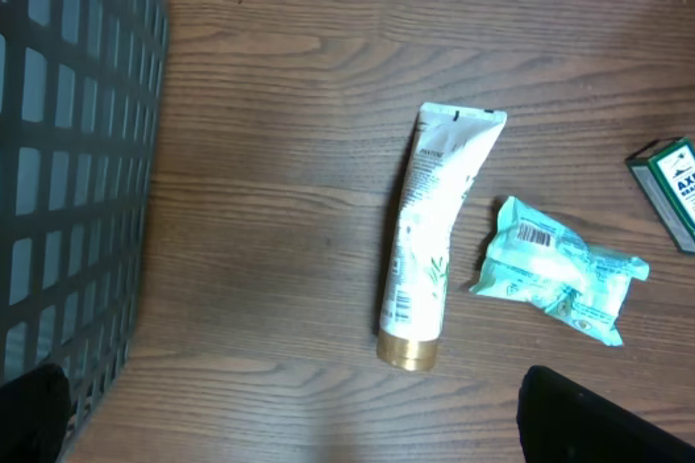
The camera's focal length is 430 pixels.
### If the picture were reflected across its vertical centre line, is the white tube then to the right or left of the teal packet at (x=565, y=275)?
right

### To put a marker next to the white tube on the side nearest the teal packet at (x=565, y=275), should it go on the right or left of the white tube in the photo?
right

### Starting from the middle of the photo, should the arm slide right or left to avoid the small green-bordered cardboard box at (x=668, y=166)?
left

